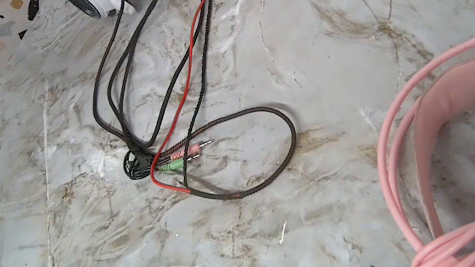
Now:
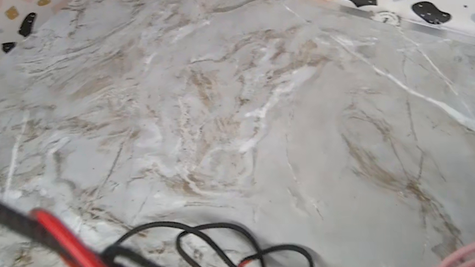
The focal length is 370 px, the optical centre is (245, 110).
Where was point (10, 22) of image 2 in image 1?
[17, 11]
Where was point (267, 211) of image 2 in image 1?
[251, 96]
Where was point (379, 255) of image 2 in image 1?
[355, 101]
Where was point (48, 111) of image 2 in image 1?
[62, 75]
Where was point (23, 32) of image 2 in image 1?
[31, 17]
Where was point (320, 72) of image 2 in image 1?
out of view
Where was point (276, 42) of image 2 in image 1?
out of view
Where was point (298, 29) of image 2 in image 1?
out of view
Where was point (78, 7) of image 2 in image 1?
out of view
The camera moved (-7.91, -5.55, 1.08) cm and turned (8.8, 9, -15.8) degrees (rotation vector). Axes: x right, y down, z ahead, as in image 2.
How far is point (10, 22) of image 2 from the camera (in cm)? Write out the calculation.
In image 1: (17, 11)
Lens distortion: small, but non-square pixels can throw off triangulation
Depth ≈ 68.5 cm
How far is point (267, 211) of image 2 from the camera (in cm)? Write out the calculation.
In image 1: (251, 96)
Lens distortion: small, but non-square pixels can throw off triangulation
Depth ≈ 36.6 cm
